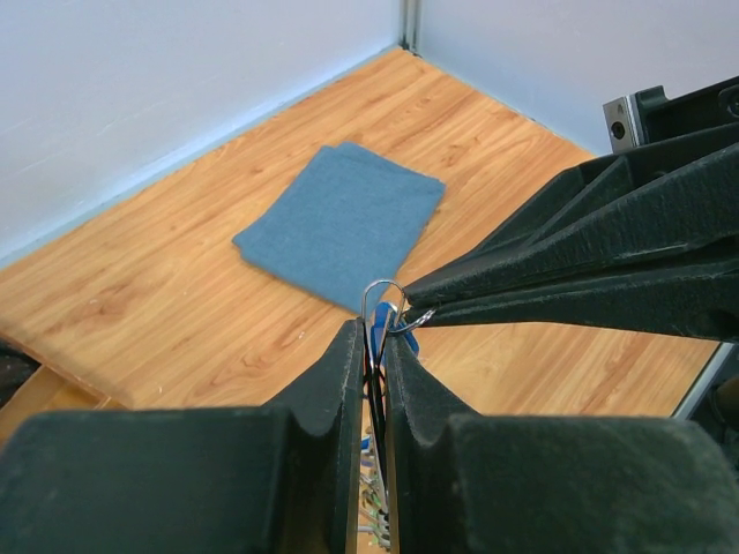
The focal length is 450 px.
Q1. Let me know the depth of point (434, 197). Measure in mm. Number only.
A1. 623

Q2. What depth would a depth sensor at the camera report for point (356, 345)? Measure in mm. Number only.
A2. 120

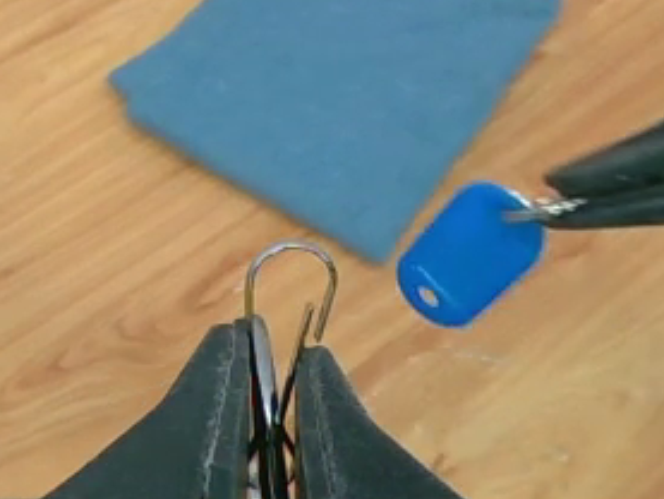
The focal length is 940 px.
Q3. Let me know the depth of point (44, 104). Measure in mm. Number only.
A3. 593

Q4. What depth would a depth sensor at the camera report for point (610, 356)? Measure in mm. Number only.
A4. 527

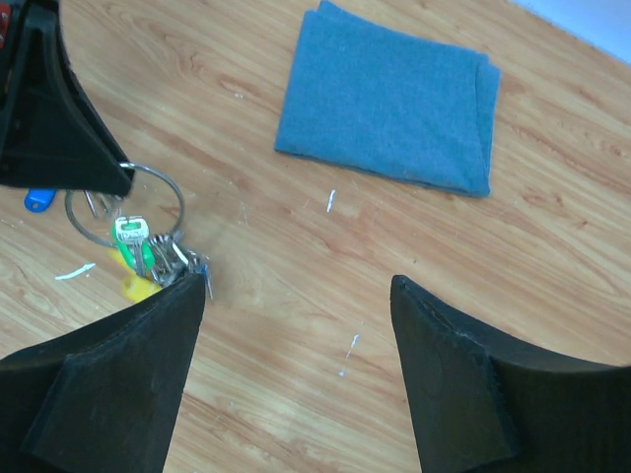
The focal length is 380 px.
Q5. Let me know the depth of point (388, 172). Measure in mm. Number only.
A5. 404

Q6. What depth would a depth sensor at the camera report for point (143, 16)? Measure in mm. Number only.
A6. 433

